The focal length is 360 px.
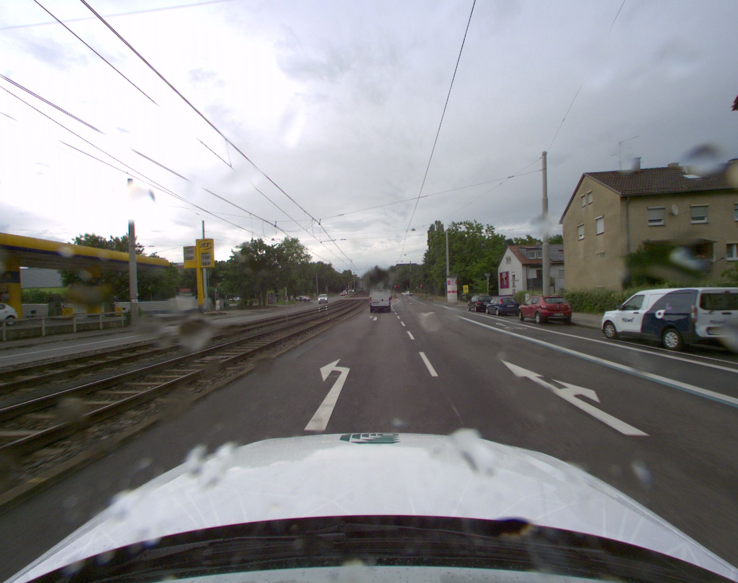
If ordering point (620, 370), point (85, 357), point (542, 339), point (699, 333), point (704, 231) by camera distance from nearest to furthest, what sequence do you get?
1. point (620, 370)
2. point (699, 333)
3. point (85, 357)
4. point (542, 339)
5. point (704, 231)

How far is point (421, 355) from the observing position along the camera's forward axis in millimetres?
9409

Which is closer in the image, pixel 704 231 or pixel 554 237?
pixel 704 231

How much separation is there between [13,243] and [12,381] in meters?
18.3

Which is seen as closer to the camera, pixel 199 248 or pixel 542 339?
pixel 542 339

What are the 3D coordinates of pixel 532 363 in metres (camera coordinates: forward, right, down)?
(8.19, 3.73, 1.63)

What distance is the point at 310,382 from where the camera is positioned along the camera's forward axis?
6.61 metres

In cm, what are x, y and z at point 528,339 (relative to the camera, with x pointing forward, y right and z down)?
(1249, 555, 167)

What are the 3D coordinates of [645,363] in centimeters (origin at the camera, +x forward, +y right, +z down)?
(810, 621, 159)

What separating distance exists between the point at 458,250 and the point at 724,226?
42.7m

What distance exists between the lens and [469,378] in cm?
662

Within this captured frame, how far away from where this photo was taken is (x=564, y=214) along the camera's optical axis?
34384mm

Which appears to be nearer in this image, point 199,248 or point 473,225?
point 199,248

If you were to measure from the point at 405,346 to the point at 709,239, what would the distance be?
26.1m

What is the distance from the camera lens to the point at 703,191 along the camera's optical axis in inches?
995

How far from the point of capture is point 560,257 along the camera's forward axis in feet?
171

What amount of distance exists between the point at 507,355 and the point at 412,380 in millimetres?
3811

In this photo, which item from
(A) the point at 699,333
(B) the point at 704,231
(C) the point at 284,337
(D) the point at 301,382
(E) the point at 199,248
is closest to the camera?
(D) the point at 301,382

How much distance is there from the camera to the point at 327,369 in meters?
7.80

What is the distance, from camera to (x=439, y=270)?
70.2 meters

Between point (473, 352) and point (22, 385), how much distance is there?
10.1 m

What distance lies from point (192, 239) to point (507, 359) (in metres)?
36.6

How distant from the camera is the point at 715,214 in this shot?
25.3 m
